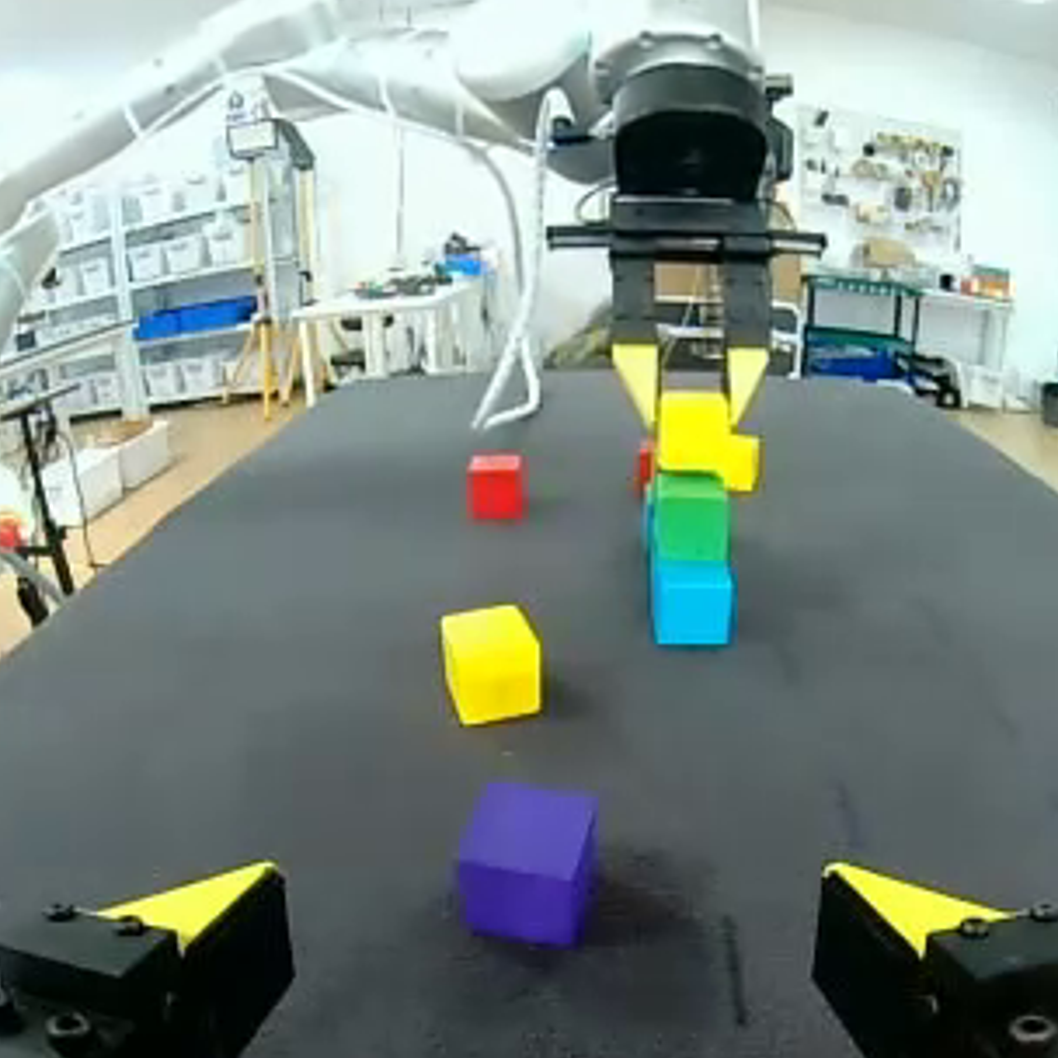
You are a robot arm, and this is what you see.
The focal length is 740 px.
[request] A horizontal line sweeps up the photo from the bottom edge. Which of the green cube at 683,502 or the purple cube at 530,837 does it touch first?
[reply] The purple cube
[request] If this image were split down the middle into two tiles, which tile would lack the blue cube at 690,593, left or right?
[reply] Left
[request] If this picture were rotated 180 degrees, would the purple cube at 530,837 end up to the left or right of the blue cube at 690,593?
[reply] Right
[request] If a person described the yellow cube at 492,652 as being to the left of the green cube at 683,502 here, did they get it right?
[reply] Yes
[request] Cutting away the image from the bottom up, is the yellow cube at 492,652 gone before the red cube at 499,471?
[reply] Yes
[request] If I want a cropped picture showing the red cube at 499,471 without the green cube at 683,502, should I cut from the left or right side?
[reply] Right
